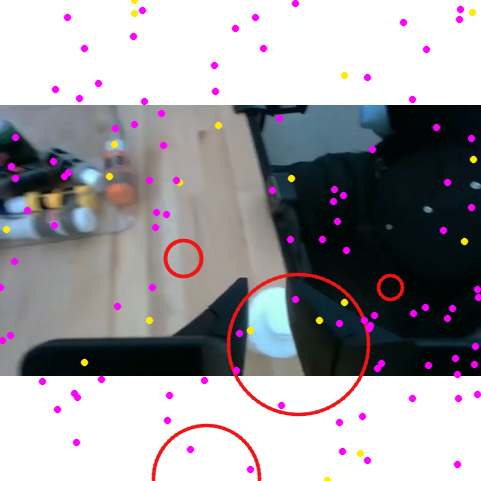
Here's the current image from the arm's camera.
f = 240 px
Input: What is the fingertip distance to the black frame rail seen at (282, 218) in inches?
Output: Around 9.5 in to the black frame rail seen at (282, 218).
